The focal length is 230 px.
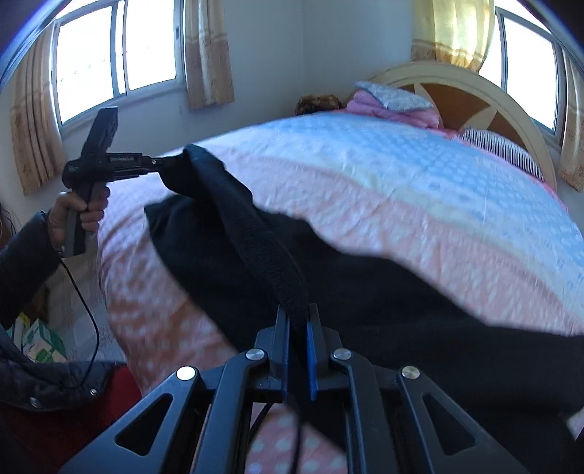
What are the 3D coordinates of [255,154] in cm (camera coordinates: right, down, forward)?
(-10.4, -26.2, 56.4)

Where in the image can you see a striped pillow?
(500,149)

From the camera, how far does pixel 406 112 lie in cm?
102.3

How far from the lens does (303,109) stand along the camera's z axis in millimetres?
1623

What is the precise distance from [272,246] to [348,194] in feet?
0.941

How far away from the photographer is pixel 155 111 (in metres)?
1.099

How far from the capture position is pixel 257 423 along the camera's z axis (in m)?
0.126

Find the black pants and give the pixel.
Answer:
[365,292]

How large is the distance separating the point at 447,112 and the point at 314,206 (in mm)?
1643

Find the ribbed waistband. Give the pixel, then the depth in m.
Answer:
[262,248], 0.126 m

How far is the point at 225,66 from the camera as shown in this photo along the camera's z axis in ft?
3.759

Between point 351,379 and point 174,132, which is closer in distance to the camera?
point 351,379

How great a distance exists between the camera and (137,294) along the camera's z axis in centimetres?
21.7

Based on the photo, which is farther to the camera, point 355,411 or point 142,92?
point 142,92

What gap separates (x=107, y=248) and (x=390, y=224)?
462mm

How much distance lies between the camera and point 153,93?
3.360 feet

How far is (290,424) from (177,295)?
0.567 ft

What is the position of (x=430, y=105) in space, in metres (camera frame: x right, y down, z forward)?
(0.841, -0.897, 0.976)

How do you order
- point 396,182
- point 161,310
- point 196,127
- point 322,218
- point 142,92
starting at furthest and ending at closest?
1. point 196,127
2. point 142,92
3. point 396,182
4. point 322,218
5. point 161,310

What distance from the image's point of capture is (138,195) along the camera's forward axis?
0.421 m
